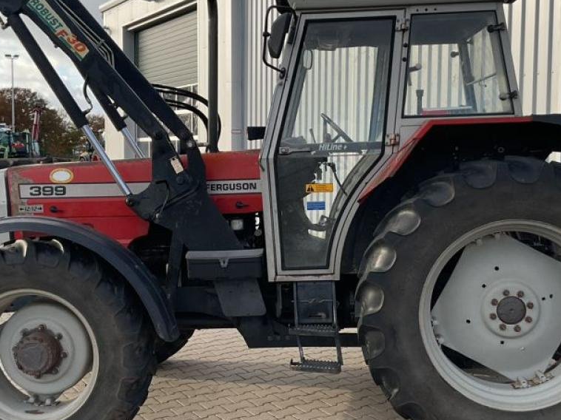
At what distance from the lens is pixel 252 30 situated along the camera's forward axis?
13064 mm

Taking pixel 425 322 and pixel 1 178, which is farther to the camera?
pixel 1 178

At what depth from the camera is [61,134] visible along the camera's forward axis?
5193cm

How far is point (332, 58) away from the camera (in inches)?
147

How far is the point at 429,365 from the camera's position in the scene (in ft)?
11.1

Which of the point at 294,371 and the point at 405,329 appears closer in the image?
the point at 405,329

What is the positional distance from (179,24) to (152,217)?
1309 cm

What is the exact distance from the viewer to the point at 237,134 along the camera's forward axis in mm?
13188

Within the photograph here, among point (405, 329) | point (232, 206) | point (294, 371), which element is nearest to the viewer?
point (405, 329)

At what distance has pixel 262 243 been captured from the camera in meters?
4.08

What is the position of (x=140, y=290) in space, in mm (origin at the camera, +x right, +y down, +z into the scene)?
(-710, 410, 3516)

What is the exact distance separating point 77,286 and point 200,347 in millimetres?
2499

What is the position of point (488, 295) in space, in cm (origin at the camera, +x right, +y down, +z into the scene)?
(110, 45, 364)

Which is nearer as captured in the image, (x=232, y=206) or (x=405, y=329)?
(x=405, y=329)

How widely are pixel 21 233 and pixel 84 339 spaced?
3.36 ft

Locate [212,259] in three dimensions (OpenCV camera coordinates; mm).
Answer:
(-378, 275, 3868)

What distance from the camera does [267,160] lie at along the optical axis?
12.3 feet

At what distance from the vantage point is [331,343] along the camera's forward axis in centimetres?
383

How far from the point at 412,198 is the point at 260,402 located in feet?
5.97

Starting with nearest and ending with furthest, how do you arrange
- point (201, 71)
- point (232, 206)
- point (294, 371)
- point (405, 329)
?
point (405, 329) < point (232, 206) < point (294, 371) < point (201, 71)

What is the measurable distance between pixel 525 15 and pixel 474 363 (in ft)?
17.0

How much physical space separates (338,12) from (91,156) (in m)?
2.28

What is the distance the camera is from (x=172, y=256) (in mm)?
3961
